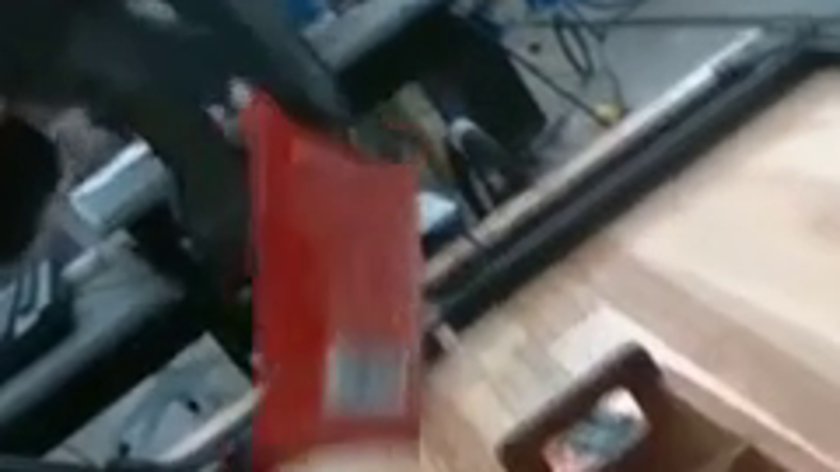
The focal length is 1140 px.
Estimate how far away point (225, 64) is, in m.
0.239
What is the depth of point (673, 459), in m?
0.442
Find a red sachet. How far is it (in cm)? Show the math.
Position in the image: (330, 197)
Edges: (333, 139), (339, 440)
Size in the image = √((339 - 333)² + (440 - 139)²) = 301 px
Actual size ≈ 6.3 cm
Depth = focal length × actual size / size in the image = 1140 × 6.3 / 301 = 23.9 cm
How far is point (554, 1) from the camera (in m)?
4.881
